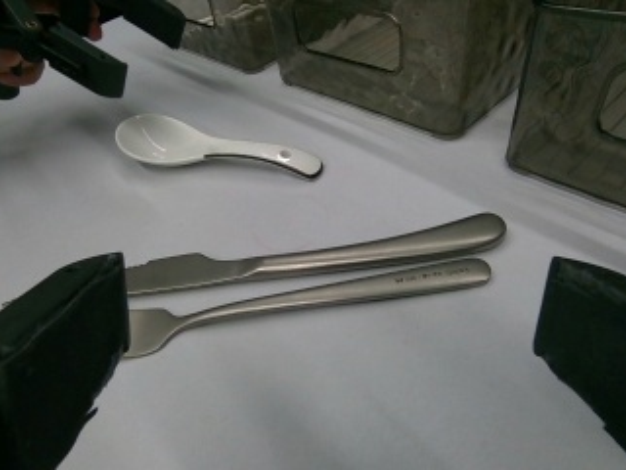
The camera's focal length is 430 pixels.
Is the spot at (503, 449) nearer to the point the photo was taken from than the spot at (225, 220)? Return a boolean. true
Tell me: the spot at (53, 324) or the spot at (623, 171), which is nearer the camera? Tell me briefly. The spot at (53, 324), it seems.
What's the camera depth reading for the spot at (261, 410)? Tell me briefly. Depth: 14.8 cm.
Estimate the distance between the camera and the spot at (204, 420). Tell me briefly. Roughly 14.8 cm from the viewpoint.
What's the range from the camera to the spot at (491, 380)? Tell me briefly. I'd estimate 14.4 cm.
Distance from the spot at (225, 220) to the spot at (623, 171)? Tell me briefly. Around 17.6 cm.
